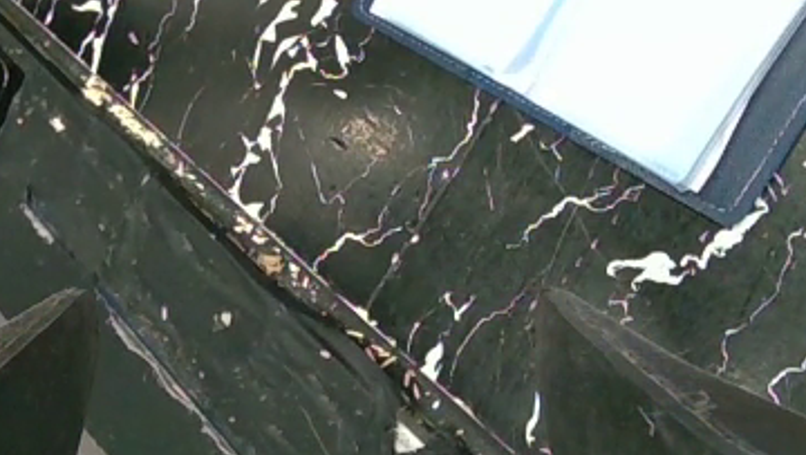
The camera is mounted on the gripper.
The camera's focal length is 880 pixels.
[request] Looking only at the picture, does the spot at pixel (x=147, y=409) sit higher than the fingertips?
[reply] No
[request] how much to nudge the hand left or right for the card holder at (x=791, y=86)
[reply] Right 13.3 centimeters
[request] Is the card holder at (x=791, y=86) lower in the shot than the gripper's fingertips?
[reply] No
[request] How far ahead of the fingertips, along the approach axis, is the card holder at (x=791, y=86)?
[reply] Roughly 10.0 centimeters
